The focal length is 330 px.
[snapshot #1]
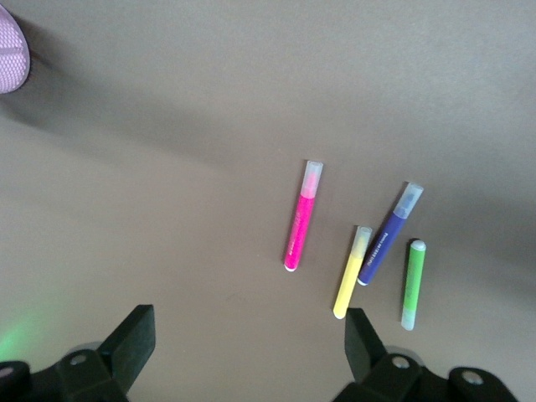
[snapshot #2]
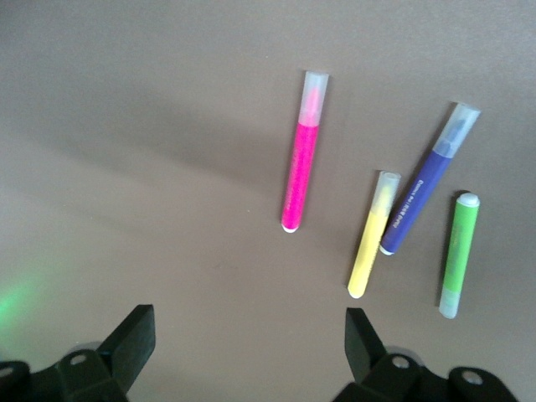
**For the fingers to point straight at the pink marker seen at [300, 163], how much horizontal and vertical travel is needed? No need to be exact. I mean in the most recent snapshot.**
I'd say 34 millimeters right and 86 millimeters up.

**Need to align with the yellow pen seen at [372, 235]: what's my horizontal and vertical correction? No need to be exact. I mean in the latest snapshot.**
Move 96 millimeters right and 27 millimeters up to align with the yellow pen seen at [372, 235].

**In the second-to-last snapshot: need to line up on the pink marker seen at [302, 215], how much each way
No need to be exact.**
43 millimeters right and 35 millimeters up should do it.

